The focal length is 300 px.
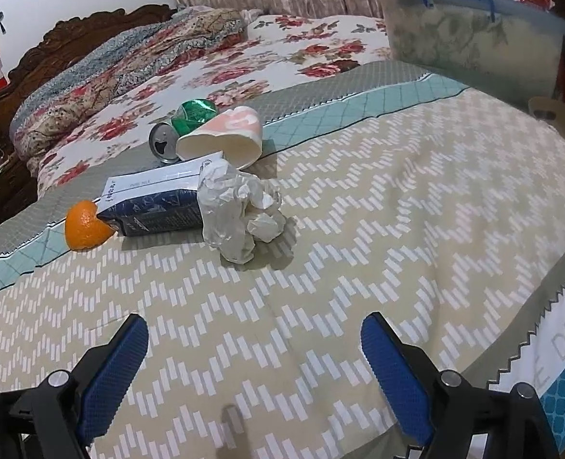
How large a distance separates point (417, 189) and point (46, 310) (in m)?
0.36

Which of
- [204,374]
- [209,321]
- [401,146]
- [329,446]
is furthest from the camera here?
[401,146]

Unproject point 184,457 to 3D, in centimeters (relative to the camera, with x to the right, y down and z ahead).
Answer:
(-5.2, 12.8, 12.3)

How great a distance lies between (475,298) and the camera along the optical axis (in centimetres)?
16.1

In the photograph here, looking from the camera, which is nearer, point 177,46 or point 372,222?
point 372,222

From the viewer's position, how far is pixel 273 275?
204mm

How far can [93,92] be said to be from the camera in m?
1.09

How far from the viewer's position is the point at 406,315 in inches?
6.49

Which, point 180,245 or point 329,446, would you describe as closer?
point 329,446

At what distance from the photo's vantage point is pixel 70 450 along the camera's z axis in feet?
0.12

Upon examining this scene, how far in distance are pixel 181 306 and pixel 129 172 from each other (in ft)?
0.88

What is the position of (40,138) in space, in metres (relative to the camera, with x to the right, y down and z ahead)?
(-1.013, -0.407, 0.909)

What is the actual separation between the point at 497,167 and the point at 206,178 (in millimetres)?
281

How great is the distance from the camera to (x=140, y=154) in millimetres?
411

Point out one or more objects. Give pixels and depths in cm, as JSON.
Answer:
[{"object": "squashed paper cup", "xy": [226, 137], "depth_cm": 26.6}]

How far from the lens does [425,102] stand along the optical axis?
1.207 ft

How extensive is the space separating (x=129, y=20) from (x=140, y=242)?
7.625 feet

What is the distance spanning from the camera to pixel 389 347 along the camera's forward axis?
0.09 metres
